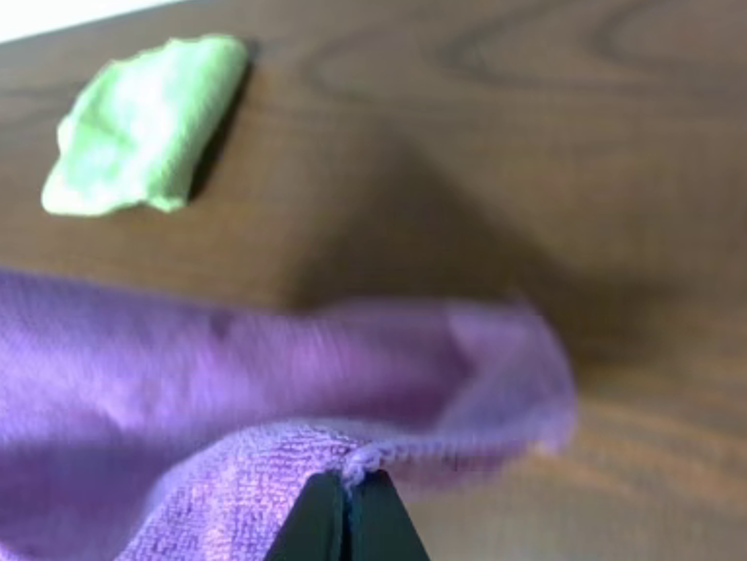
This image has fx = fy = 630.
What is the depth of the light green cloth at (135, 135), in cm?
49.3
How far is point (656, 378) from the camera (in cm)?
28.6
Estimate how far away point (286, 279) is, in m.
0.41
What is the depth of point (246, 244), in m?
0.43
